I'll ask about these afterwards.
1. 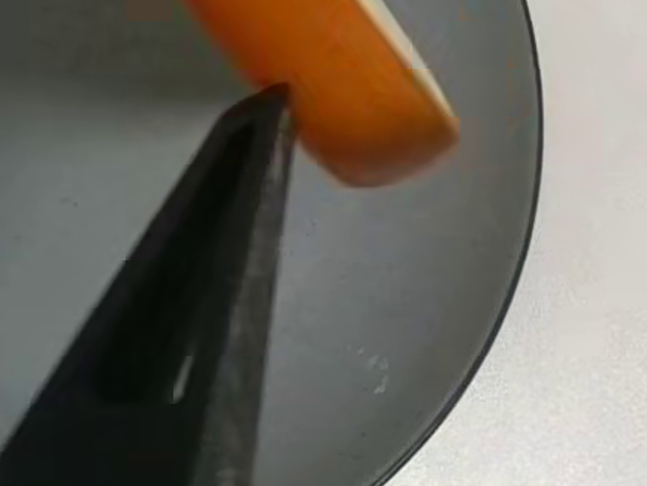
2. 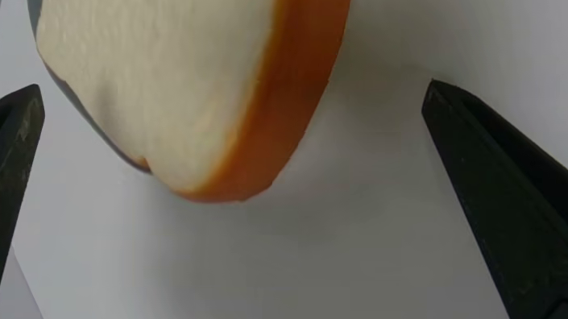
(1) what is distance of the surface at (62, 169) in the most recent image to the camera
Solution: The camera is separated from the surface at (62, 169) in the most recent image by 0.275 meters.
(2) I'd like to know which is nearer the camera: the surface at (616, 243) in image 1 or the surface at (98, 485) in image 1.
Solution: Between the surface at (98, 485) in image 1 and the surface at (616, 243) in image 1, the nearer to the camera turns out to be the surface at (98, 485) in image 1.
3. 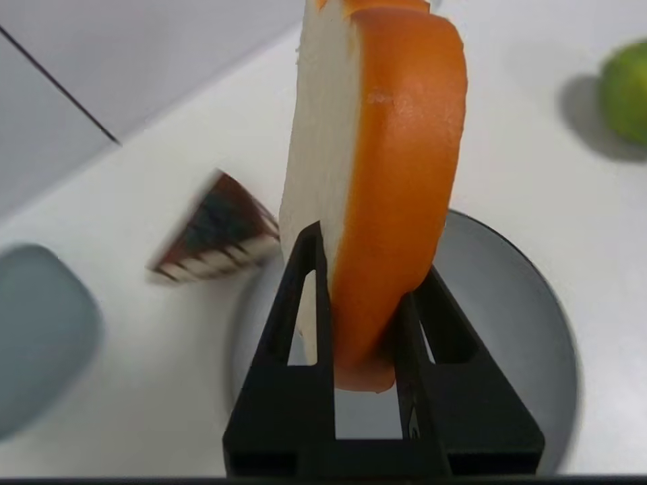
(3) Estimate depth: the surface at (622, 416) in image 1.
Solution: Measured from the camera, the surface at (622, 416) in image 1 is 0.293 meters away.
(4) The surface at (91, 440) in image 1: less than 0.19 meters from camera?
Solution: yes
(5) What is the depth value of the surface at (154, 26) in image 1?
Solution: The surface at (154, 26) in image 1 is at a depth of 0.239 meters.
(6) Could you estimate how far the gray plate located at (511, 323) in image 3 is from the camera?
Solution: Measured from the camera, the gray plate located at (511, 323) in image 3 is 0.289 meters away.
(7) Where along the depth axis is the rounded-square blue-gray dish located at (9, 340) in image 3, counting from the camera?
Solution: The range from the camera to the rounded-square blue-gray dish located at (9, 340) in image 3 is 0.350 meters.
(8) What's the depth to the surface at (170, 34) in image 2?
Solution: The depth of the surface at (170, 34) in image 2 is 0.127 meters.
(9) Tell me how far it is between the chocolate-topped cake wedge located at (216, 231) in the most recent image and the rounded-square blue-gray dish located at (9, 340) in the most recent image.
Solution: Taking depth into account, the chocolate-topped cake wedge located at (216, 231) in the most recent image and the rounded-square blue-gray dish located at (9, 340) in the most recent image are 0.205 meters apart.
